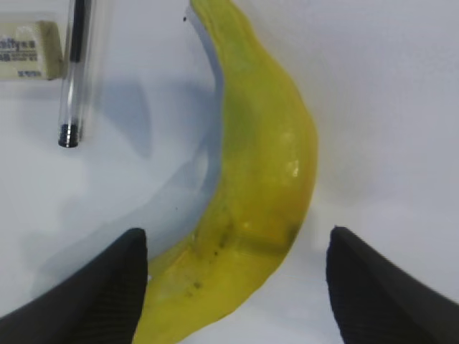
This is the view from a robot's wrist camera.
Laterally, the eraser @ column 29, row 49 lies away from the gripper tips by 8.0cm left.
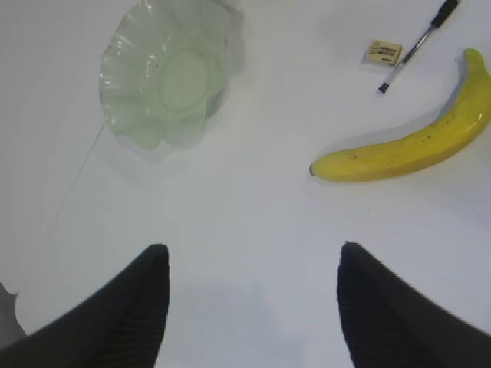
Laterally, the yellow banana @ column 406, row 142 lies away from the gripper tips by 14.8cm right.
